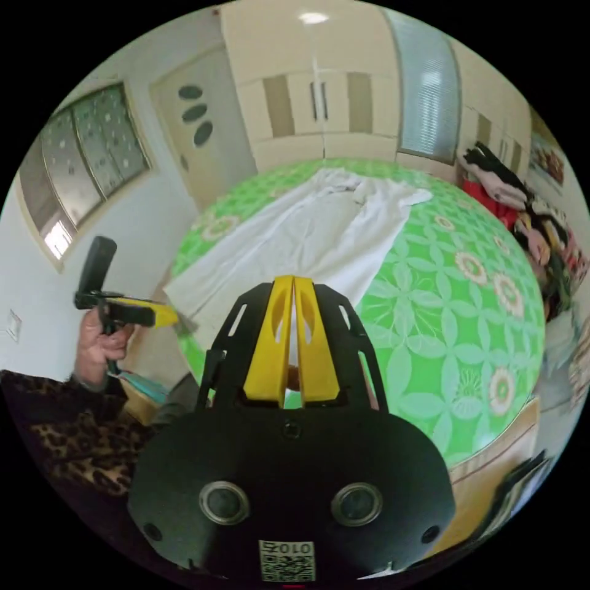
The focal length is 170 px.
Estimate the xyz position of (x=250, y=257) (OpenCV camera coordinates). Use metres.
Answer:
(-0.092, -0.090, 0.352)

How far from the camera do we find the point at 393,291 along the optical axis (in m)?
0.262

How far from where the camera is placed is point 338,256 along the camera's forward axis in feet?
0.996

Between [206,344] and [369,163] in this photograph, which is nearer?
[206,344]

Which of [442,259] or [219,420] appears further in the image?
[442,259]

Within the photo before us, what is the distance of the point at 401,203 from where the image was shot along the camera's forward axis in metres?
0.382

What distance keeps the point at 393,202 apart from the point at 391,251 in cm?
20.5

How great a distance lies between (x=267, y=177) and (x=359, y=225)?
59.6 centimetres

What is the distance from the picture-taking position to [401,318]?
23.4 cm

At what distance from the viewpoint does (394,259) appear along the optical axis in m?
0.300

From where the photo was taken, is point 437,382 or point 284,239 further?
point 284,239

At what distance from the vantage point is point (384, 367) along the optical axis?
0.202 m

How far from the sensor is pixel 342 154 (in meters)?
0.901

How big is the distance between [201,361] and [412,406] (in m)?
0.316

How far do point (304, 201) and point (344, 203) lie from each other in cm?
11.4

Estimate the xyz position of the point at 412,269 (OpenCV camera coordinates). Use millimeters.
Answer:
(226, -59, 281)

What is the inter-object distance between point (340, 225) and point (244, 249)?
0.226 meters

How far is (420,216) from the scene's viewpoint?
377 mm

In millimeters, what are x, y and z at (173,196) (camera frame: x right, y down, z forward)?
(-1500, -1283, 1598)

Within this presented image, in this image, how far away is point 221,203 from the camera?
58.3 centimetres

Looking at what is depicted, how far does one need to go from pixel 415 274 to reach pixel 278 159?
1.255 m

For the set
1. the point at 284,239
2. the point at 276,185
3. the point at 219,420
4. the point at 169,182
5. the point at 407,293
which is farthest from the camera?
the point at 169,182

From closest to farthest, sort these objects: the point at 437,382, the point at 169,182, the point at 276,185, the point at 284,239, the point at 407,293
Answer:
the point at 437,382 < the point at 407,293 < the point at 284,239 < the point at 276,185 < the point at 169,182
